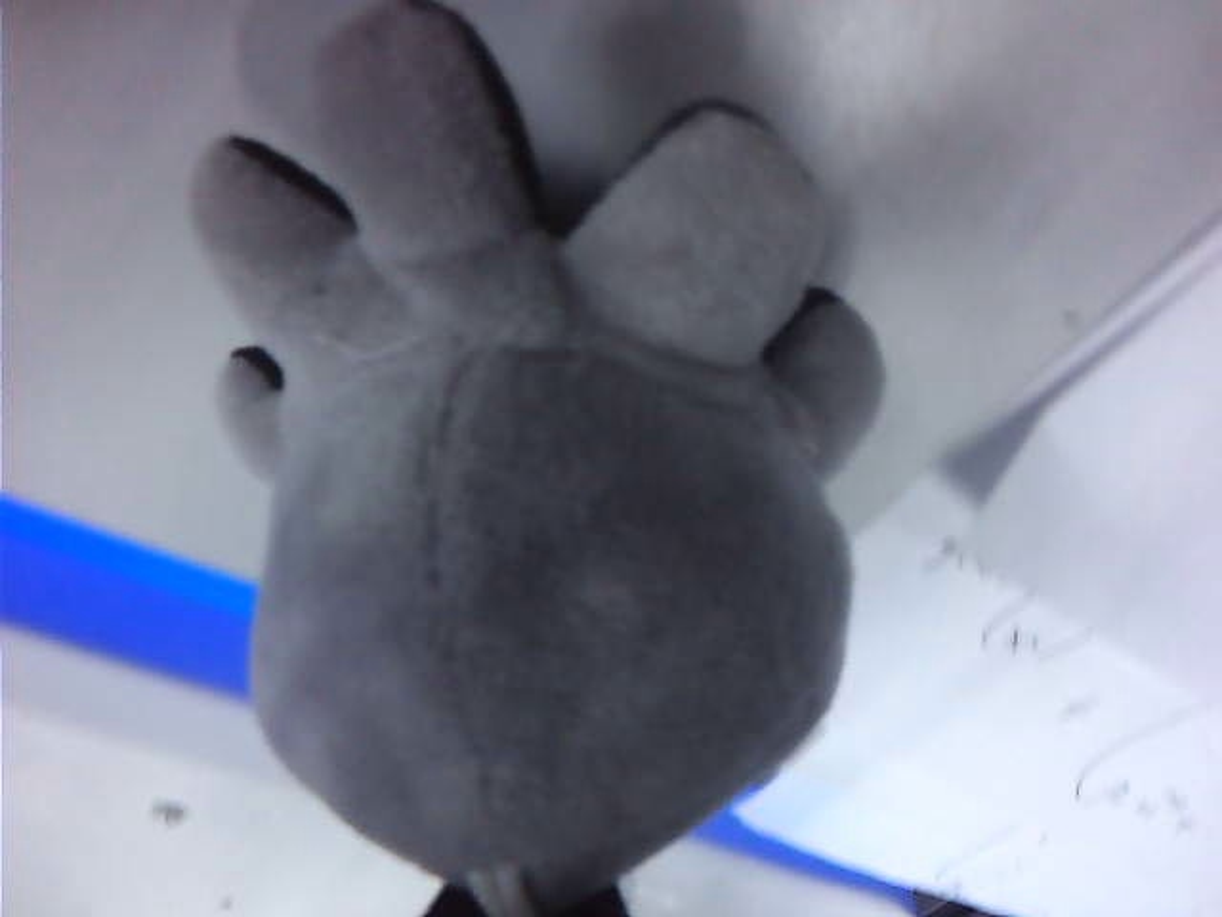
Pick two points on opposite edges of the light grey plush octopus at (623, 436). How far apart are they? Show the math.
Actual size: about 7.0 cm
Opposite edges: (271, 482), (877, 404)
Size in the image = sqrt((877 - 271)^2 + (482 - 404)^2) = 611 px
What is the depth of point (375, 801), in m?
0.075
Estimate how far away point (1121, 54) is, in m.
0.096
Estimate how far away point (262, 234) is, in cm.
9.4
